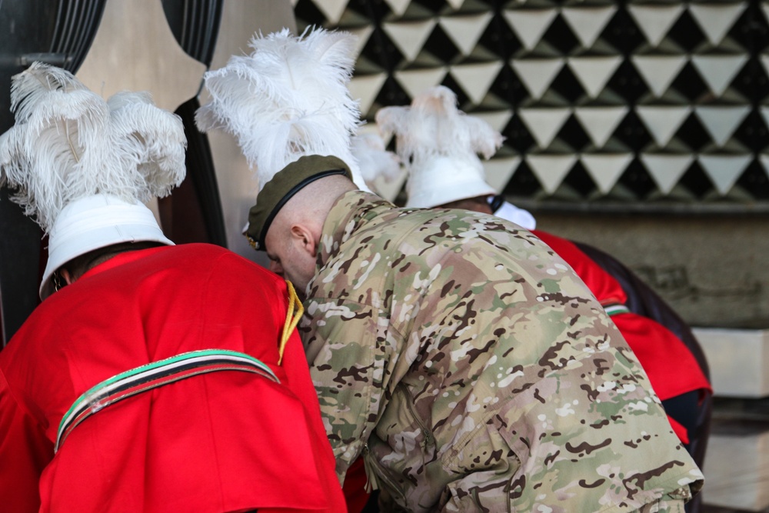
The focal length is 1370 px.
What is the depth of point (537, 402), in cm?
252.2
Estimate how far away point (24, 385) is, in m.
2.25
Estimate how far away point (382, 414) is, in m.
2.69
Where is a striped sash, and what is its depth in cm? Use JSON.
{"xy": [155, 380], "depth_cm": 219.7}
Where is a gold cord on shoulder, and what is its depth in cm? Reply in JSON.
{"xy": [290, 319], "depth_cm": 243.2}
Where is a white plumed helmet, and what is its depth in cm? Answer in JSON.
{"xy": [286, 101], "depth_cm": 323.5}
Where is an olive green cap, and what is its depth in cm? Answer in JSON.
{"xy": [287, 191], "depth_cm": 282.5}
